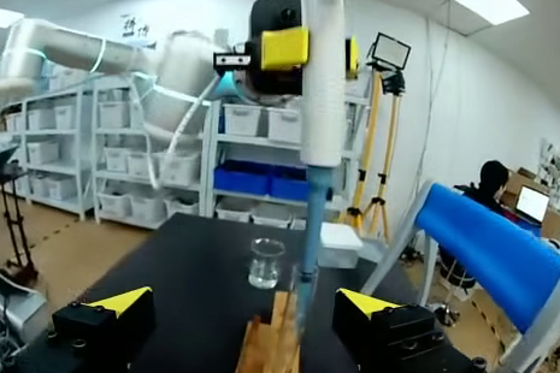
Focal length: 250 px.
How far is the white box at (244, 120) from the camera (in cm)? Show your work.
Physical size ~ 25.3 cm
Endpoints: (225, 120), (259, 120)
Size in pixels = 259 - 225 = 34 px
Distance from the camera = focal length * physical size / size in pixels = 250 * 25.3 / 34 = 186.0 cm
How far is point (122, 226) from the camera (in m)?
2.305
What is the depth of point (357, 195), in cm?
173.8
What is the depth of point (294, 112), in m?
1.631
